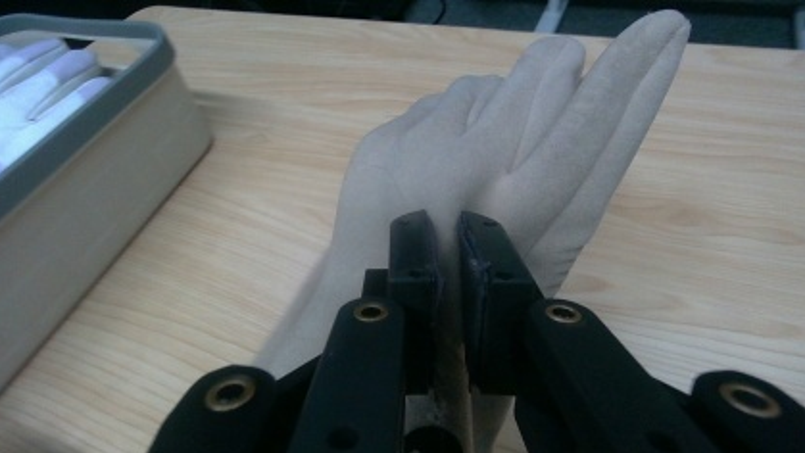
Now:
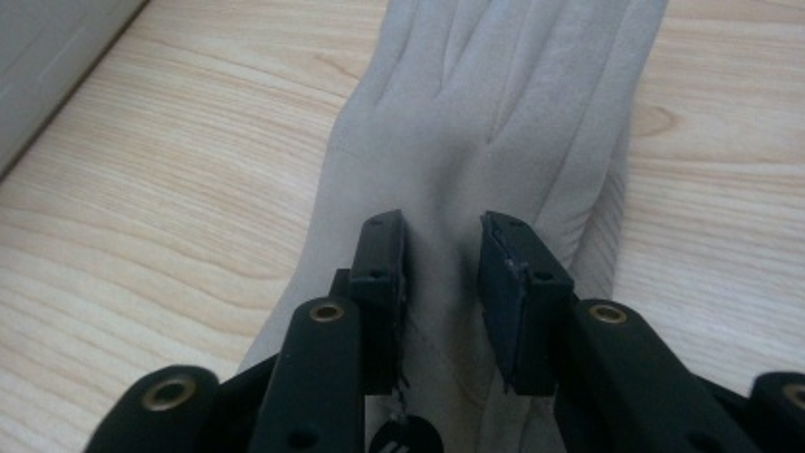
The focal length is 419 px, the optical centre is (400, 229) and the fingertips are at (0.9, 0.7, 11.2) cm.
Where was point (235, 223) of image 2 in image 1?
[249, 319]
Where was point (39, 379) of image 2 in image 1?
[120, 416]
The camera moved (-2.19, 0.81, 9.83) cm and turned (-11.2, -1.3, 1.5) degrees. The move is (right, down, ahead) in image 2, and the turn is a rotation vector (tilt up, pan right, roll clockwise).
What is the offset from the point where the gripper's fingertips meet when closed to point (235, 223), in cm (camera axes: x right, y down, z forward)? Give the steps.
Match in image 1: (249, 319)
Lens distortion: small
Without the rotation = (249, 319) rotated by (11.2, 1.3, -1.5) degrees = (264, 239)
Shift in x = 264 - 235 = 29 px
Pixels from centre = 264 - 400 = -136 px
Depth = (focal length * move right - pixels from centre * move ahead) / shift = (419 * (-2.19) - (-136) * 9.83) / 29 = (-917.61 - (-1336.88)) / 29 = 419.27 / 29 = 14.5 cm
Right of the camera = (x - centre x) * depth / focal length = (235 - 400) * 14.5 / 419 = -5.7 cm
Down from the camera = (y - centre y) * depth / focal length = (223 - 229) * 14.5 / 419 = -0.2 cm
Offset = (right, down, depth) - fingertips = (-5.7, -0.2, 14.5) - (0.9, 0.7, 11.2) = (-6.6, -0.9, 3.3) cm
Between the fingers? no
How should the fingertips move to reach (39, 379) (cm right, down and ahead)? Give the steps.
Match in image 1: (120, 416)
Lens distortion: small
Without the rotation = (120, 416) rotated by (11.2, 1.3, -1.5) degrees = (154, 329)
Shift in x = 154 - 39 = 115 px
Pixels from centre = 154 - 400 = -246 px
Depth = (focal length * move right - pixels from centre * move ahead) / shift = (419 * (-2.19) - (-246) * 9.83) / 115 = (-917.61 - (-2418.18)) / 115 = 1500.57 / 115 = 13.0 cm
Right of the camera = (x - centre x) * depth / focal length = (39 - 400) * 13.0 / 419 = -11.2 cm
Down from the camera = (y - centre y) * depth / focal length = (379 - 229) * 13.0 / 419 = 4.7 cm
Offset = (right, down, depth) - fingertips = (-11.2, 4.7, 13.0) - (0.9, 0.7, 11.2) = (-12.1, 4.0, 1.8) cm
Between the fingers? no
